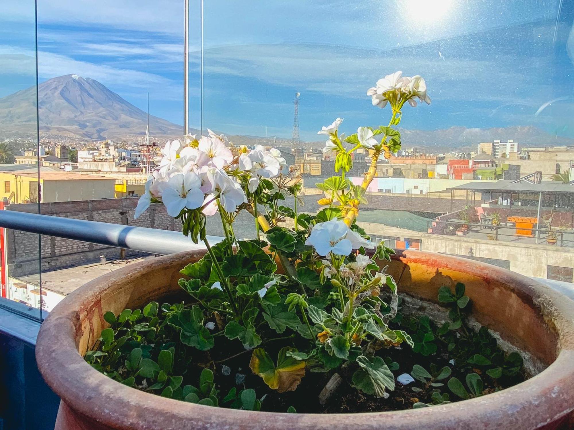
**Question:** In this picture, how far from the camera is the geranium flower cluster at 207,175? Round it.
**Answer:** 51cm

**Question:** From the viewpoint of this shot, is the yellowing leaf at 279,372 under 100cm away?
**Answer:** yes

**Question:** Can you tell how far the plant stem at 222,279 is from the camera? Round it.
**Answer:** 56cm

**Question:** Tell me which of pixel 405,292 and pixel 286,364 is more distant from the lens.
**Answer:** pixel 405,292

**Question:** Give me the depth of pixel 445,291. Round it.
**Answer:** 62cm

